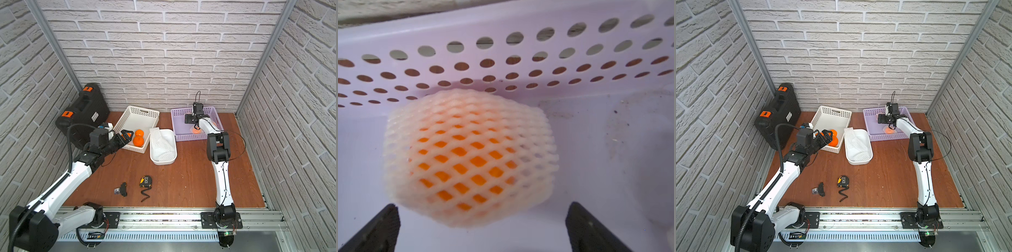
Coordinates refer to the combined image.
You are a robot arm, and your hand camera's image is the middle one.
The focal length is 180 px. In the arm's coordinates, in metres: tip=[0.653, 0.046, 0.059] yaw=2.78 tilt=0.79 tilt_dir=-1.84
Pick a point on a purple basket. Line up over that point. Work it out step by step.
Purple basket: at (514, 28)
Spot straight below the gripper: (489, 204)
Offset right in the image ≈ 0.017 m
Offset up in the image ≈ 0.087 m
Image right, in the arm's axes = (cos(yaw), sin(yaw)) = (cos(2.78), sin(2.78)) = (-0.935, 0.354)
Image up, in the arm's axes = (-sin(yaw), cos(yaw)) = (-0.354, -0.935)
Move = offset right × image right + offset up × image up = 0.017 × (-0.935, 0.354) + 0.087 × (-0.354, -0.935) = (-0.047, -0.075) m
New position = tip + move = (0.653, 0.046) + (-0.047, -0.075) = (0.606, -0.029) m
Distance to move = √((-0.047)² + (-0.075)²) = 0.089 m
Lined up to begin with (within 0.02 m)? 0.089 ≥ 0.02, so no
